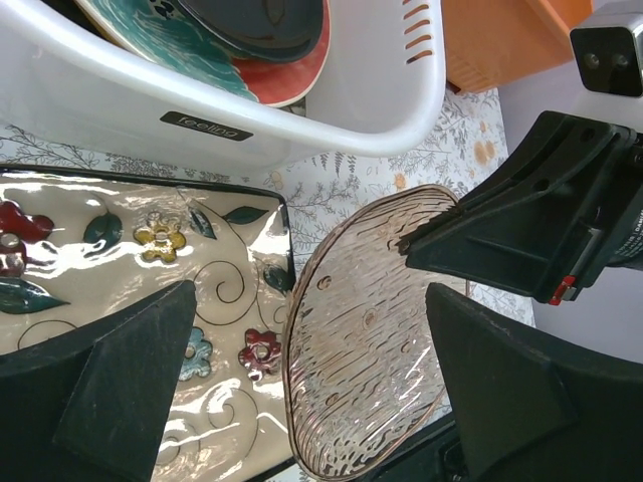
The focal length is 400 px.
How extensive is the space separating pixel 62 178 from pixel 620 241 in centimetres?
31.0

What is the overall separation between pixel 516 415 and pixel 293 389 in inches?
4.10

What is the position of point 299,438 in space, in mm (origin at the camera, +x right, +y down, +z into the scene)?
(-6, 83, 169)

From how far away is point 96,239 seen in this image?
9.28 inches

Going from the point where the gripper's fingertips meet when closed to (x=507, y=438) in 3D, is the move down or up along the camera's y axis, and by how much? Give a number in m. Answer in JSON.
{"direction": "down", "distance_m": 0.026}

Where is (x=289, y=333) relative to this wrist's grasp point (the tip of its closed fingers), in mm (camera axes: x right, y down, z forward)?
(-9, 20, 20)

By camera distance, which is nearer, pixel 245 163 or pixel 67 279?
pixel 67 279

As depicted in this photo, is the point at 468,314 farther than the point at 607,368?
Yes

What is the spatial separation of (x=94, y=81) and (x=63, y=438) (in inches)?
5.14

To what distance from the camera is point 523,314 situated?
0.647 meters

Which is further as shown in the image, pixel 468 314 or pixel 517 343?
pixel 468 314

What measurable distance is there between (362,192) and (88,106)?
0.288m

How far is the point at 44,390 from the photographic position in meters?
0.067

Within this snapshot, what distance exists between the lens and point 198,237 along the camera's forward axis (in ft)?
0.918

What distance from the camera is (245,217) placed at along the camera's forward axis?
30.4 centimetres

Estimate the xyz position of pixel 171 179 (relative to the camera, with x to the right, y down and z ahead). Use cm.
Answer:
(-9.6, -4.4, 26.5)

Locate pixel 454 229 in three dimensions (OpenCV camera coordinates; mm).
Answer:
(77, -8, 216)

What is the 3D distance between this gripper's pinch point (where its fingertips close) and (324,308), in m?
0.038

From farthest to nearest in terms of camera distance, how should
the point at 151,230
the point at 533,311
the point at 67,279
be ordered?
the point at 533,311 > the point at 151,230 > the point at 67,279

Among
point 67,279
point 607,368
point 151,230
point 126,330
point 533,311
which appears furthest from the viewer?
point 533,311

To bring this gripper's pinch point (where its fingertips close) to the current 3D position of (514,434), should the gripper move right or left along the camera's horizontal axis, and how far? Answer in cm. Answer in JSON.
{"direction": "right", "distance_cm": 4.5}

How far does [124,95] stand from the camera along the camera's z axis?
0.523ft

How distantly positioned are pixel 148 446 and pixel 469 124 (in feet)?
2.064

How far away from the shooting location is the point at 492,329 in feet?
0.318

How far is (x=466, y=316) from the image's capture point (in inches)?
4.38

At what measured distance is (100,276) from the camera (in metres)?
0.236

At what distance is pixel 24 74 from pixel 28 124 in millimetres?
70
